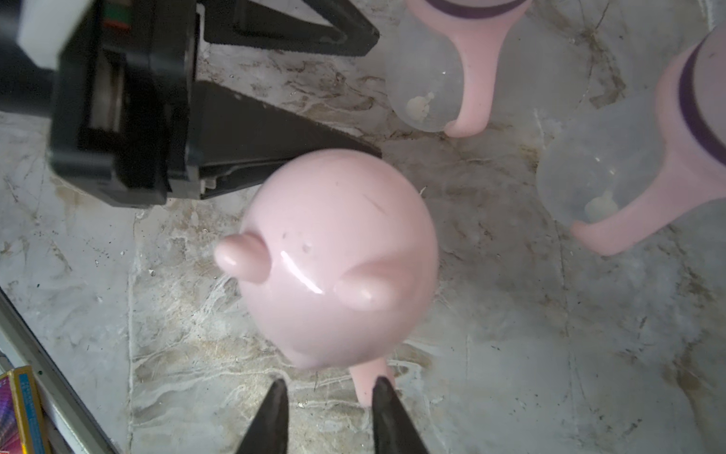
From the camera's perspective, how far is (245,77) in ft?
0.952

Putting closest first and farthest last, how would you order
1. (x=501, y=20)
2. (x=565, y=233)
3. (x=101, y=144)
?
1. (x=101, y=144)
2. (x=501, y=20)
3. (x=565, y=233)

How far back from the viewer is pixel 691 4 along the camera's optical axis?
28.9 centimetres

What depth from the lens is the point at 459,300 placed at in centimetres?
25.9

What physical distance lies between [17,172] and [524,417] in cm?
49.3

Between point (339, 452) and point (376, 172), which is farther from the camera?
point (339, 452)

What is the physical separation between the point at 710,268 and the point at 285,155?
321 millimetres

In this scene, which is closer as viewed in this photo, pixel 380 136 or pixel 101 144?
pixel 101 144

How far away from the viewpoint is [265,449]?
0.068 meters

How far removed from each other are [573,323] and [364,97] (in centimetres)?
23.4

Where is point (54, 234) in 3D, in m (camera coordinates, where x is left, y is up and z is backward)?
(0.292, -0.006, -0.273)

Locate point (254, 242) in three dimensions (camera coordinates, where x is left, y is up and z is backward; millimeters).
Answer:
(31, -4, -87)

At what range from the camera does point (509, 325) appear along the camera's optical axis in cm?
25.6

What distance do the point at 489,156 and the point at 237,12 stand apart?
215 mm

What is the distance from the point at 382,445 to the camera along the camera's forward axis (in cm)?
7.7

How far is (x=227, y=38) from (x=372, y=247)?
12.1 centimetres

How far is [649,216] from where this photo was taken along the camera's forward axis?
0.523ft

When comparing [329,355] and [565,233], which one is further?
[565,233]

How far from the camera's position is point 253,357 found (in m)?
0.255

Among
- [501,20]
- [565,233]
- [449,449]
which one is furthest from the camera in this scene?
[565,233]

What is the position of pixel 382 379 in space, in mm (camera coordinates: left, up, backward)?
(-5, -41, -94)

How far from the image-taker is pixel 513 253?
10.36 inches

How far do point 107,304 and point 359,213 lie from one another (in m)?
0.293
